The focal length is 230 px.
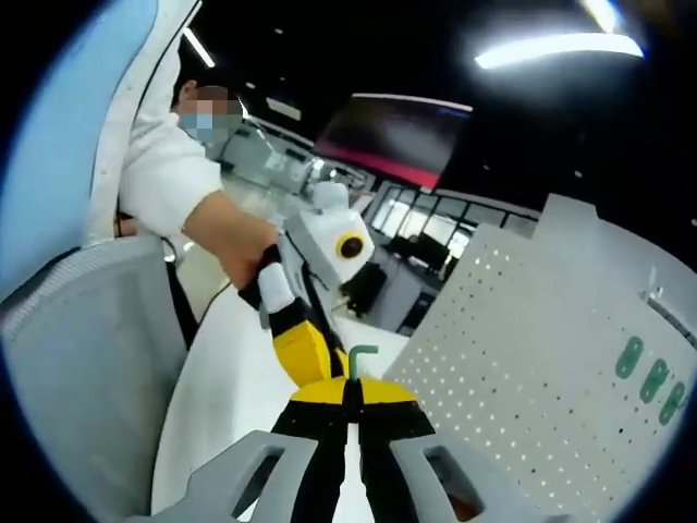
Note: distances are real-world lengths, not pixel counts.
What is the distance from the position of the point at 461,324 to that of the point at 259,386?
1.054ft

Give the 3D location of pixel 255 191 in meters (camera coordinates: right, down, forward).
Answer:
(-2.103, -1.695, 4.494)

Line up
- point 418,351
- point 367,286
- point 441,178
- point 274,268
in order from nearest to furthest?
point 274,268 → point 418,351 → point 441,178 → point 367,286

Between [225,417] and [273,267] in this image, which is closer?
[273,267]

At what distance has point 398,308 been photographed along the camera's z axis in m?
2.316

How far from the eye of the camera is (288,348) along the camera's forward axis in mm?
119

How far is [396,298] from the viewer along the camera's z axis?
238.5cm

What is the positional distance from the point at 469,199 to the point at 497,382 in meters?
4.806

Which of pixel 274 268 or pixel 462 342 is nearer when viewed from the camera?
pixel 274 268

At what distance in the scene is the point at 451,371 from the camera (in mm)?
302

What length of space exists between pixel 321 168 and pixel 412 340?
16.340 feet

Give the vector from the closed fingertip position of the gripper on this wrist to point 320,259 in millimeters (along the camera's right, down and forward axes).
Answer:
(-39, -64, 76)

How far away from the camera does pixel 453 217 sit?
448.5 centimetres

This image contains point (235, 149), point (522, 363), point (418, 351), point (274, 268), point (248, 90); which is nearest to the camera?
point (274, 268)

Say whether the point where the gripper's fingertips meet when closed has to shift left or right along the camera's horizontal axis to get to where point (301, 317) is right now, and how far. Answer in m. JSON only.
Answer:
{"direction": "left", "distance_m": 0.041}

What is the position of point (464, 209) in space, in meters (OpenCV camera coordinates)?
(2.319, -1.234, 4.273)

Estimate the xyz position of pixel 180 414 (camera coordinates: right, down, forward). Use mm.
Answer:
(-204, 172, 174)

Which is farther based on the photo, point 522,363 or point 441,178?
point 441,178

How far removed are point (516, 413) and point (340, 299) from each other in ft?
8.743

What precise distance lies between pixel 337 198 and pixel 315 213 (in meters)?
0.026

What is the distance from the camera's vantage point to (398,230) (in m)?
4.999

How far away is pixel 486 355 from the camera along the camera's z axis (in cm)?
26.1

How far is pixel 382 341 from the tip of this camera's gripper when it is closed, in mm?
524

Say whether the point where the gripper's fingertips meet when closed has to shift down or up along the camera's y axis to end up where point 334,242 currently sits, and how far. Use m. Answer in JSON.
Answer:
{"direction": "up", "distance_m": 0.079}

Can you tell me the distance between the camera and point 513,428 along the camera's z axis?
0.575ft

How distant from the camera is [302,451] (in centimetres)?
4.7

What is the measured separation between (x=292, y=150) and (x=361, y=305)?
12.841 feet
